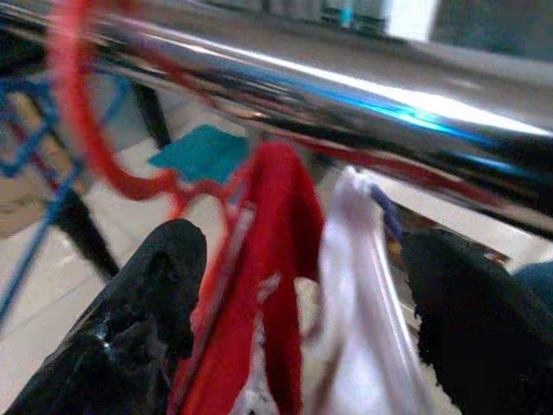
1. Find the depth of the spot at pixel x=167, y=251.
In camera coordinates, the spot at pixel x=167, y=251 has a depth of 3.1 inches.
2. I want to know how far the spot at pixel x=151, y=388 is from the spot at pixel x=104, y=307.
The vector from the spot at pixel x=151, y=388 to the spot at pixel x=104, y=307 has a length of 0.7 inches.
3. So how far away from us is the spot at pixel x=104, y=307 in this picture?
The camera sees the spot at pixel x=104, y=307 at a depth of 2.5 inches.
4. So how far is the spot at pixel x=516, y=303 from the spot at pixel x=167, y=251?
The Euclidean distance from the spot at pixel x=516, y=303 to the spot at pixel x=167, y=251 measures 2.8 inches.
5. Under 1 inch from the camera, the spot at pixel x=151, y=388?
no
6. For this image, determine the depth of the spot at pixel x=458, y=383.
The estimated depth of the spot at pixel x=458, y=383 from the camera is 2.9 inches.
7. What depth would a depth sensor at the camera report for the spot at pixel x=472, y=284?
The spot at pixel x=472, y=284 lies at roughly 2.9 inches from the camera.
